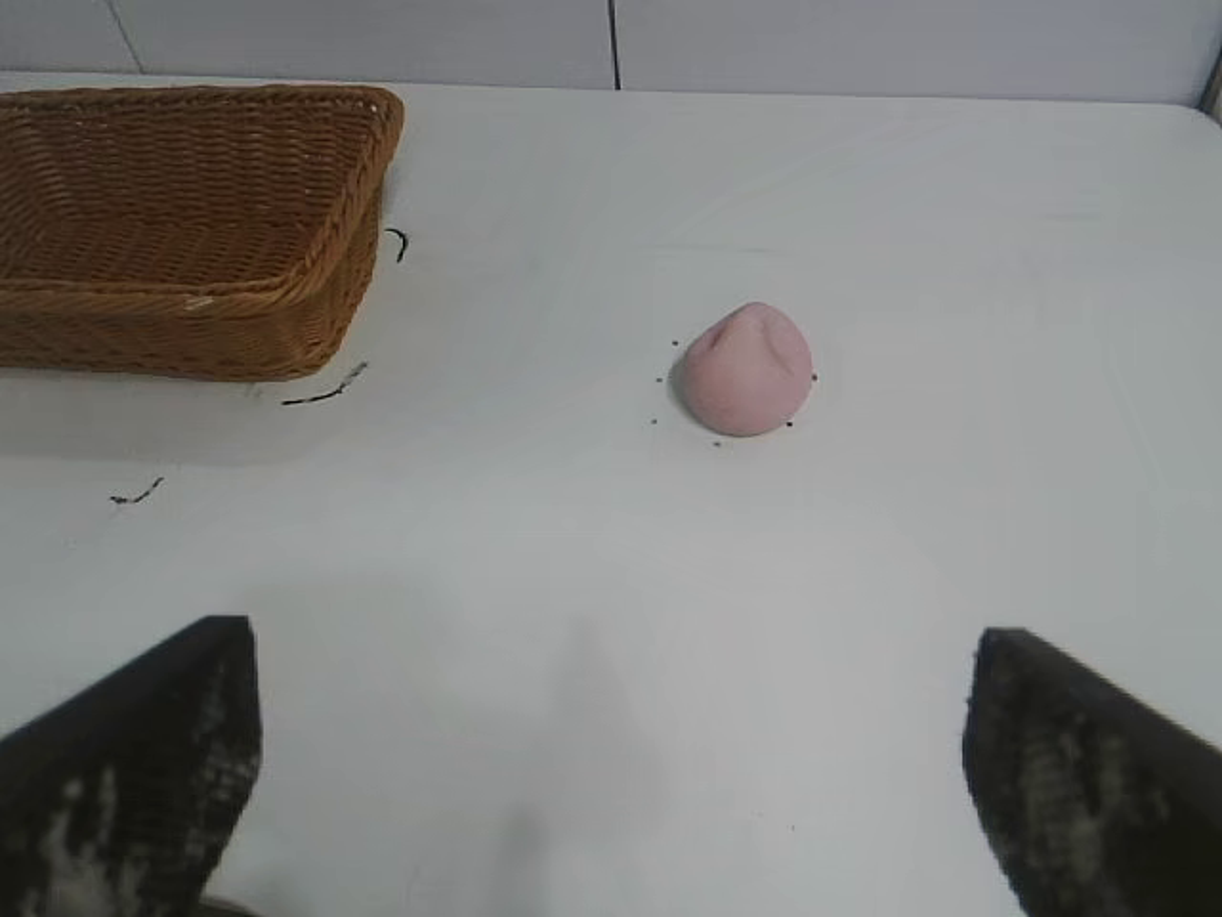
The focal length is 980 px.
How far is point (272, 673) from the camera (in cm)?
40.6
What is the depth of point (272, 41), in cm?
72.1
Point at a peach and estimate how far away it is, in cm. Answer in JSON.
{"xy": [743, 369], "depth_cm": 45.4}
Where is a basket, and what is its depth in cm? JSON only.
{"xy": [182, 218], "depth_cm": 61.3}
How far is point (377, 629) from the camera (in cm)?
41.6
